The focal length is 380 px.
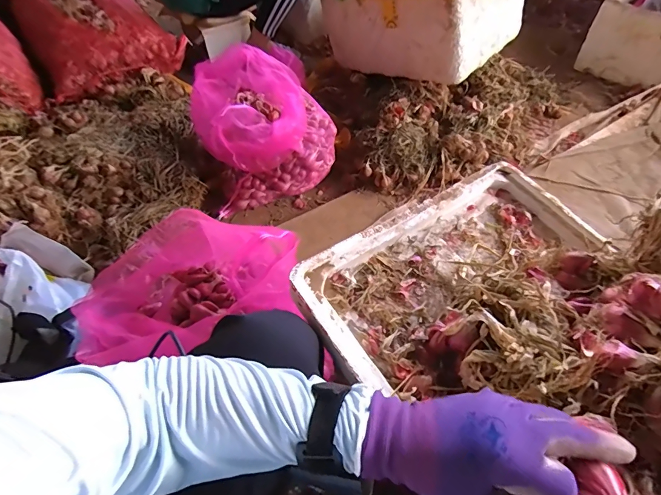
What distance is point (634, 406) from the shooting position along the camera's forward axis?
319 millimetres

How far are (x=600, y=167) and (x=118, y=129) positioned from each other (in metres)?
1.42

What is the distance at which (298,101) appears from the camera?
944 millimetres

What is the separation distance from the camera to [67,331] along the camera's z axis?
0.79 meters

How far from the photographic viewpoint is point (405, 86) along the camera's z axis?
4.251ft

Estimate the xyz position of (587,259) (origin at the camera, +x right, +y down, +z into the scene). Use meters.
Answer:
(0.316, 0.015, 0.454)

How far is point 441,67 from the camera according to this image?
3.934 feet

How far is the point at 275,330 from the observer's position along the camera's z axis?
1.361 feet

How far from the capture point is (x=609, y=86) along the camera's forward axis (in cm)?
143.0

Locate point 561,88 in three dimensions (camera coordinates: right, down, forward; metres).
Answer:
(0.884, -0.608, 1.409)

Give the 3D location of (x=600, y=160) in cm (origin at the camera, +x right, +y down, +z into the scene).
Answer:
(83.4, -27.0, 113.8)

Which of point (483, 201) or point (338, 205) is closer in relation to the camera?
point (483, 201)

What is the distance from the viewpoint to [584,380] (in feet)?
1.08

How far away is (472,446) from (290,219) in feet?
2.94

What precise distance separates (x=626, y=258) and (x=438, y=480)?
0.34 metres

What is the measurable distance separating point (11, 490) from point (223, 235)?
451mm

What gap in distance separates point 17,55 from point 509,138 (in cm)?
152.8

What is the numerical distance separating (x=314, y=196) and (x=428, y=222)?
2.018 feet

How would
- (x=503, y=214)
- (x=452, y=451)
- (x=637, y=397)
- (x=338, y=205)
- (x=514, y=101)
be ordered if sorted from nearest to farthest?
(x=452, y=451) < (x=637, y=397) < (x=503, y=214) < (x=338, y=205) < (x=514, y=101)

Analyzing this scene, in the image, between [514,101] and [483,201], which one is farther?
[514,101]

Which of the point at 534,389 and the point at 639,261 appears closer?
the point at 534,389

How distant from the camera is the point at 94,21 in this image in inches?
47.09

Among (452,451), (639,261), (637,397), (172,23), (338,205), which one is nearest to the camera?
(452,451)
